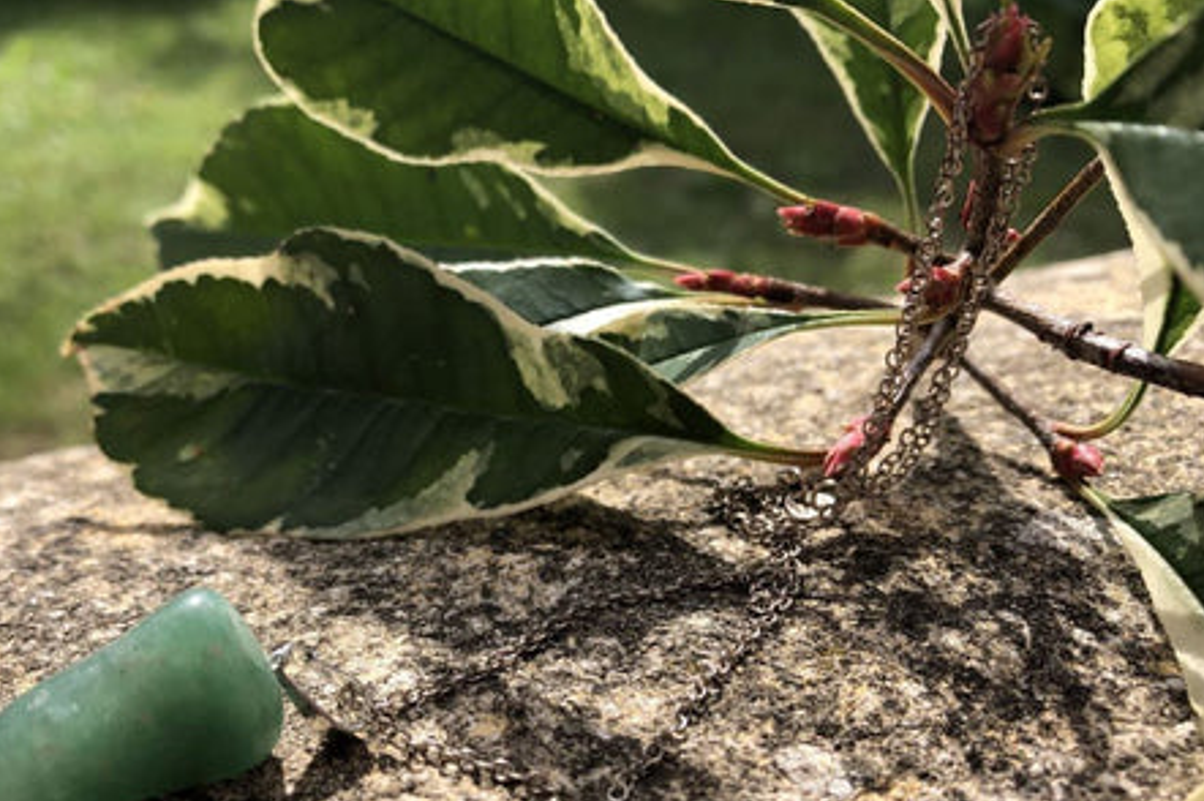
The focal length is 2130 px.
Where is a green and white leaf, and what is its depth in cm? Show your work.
Location: (366, 393)
Edge pixels: (72, 350), (785, 453)
Span in pixels = sqrt((785 - 72)**2 + (453 - 350)**2) = 720 px
Physical span ~ 6.9 cm
Distance from the camera = focal length * physical span / span in pixels = 2130 * 6.9 / 720 = 20.4 cm
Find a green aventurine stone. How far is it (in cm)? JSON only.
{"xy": [137, 717], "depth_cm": 17.6}
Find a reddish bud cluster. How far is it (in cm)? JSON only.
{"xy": [832, 222], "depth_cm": 20.4}
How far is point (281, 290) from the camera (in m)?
0.205
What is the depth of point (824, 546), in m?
0.208
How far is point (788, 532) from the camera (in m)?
0.209
